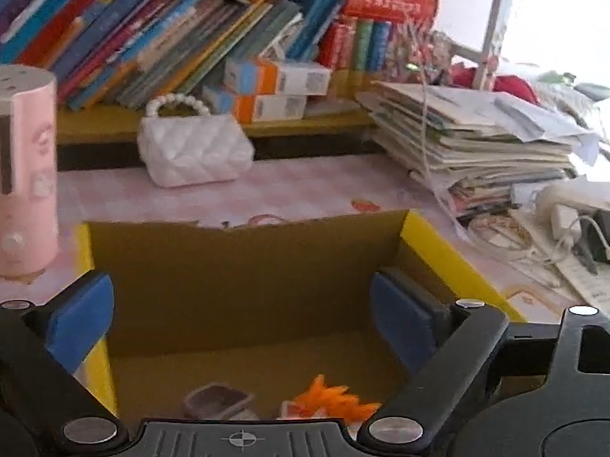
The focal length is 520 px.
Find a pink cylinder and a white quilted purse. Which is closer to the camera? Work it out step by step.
Pink cylinder: at (5, 180), depth ≈ 36.3 cm
White quilted purse: at (194, 145), depth ≈ 59.7 cm
Comparison: 36.3 < 59.7
Closer: pink cylinder
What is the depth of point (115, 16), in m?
0.64
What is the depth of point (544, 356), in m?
0.08
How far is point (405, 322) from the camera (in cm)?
11.5
